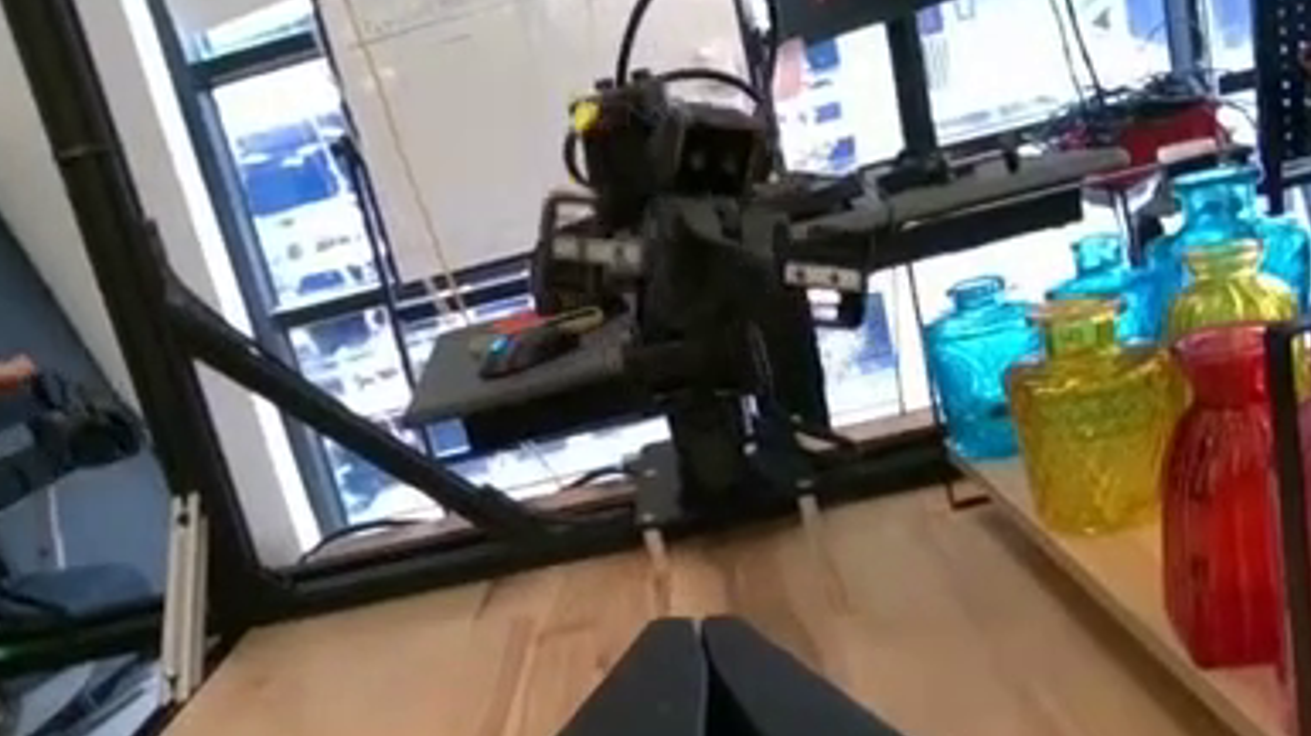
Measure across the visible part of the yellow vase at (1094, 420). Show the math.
Actual size ≈ 10.6 cm
Opposite edges: (1094, 301), (1094, 533)
Size in pixels = 533 - 301 = 232 px
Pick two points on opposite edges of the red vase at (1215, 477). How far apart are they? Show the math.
Actual size ≈ 11.5 cm
Opposite edges: (1207, 330), (1226, 666)
Size in pixels = √((1226 - 1207)² + (666 - 330)²) = 337 px
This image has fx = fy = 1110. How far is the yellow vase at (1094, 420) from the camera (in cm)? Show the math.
Depth = focal length × actual size / size in pixels = 1110 × 10.6 / 232 = 50.7 cm
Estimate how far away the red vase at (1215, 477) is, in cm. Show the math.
Depth = focal length × actual size / size in pixels = 1110 × 11.5 / 337 = 37.9 cm
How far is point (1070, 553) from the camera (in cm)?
49.7
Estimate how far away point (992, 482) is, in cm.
60.7
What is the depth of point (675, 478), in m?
0.808
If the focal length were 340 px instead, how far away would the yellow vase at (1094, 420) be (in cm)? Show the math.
Depth = focal length × actual size / size in pixels = 340 × 10.6 / 232 = 15.5 cm
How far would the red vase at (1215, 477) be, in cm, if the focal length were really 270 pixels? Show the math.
Depth = focal length × actual size / size in pixels = 270 × 11.5 / 337 = 9.2 cm
